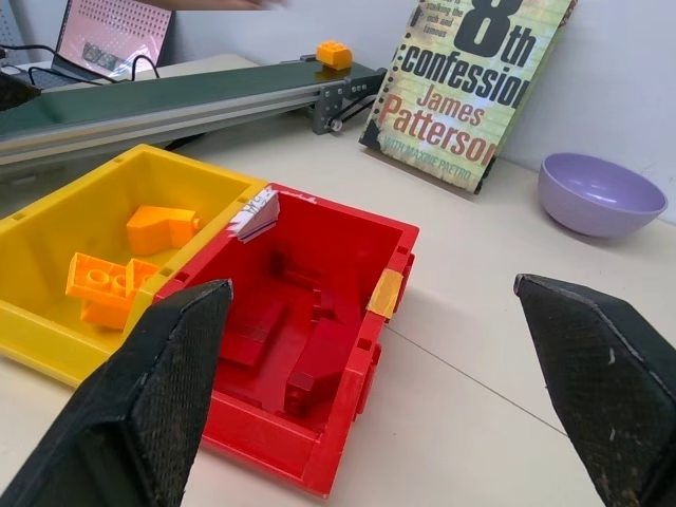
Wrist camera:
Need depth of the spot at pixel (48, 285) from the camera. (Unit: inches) Around 11.2 in.
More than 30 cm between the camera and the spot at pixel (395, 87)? Yep
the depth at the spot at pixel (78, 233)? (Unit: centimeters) Close to 29.9 cm.
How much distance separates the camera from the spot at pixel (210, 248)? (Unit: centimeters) It's about 25.9 cm away.
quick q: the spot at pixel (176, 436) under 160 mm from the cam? Yep
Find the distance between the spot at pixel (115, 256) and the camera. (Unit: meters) Its depth is about 0.335 m.
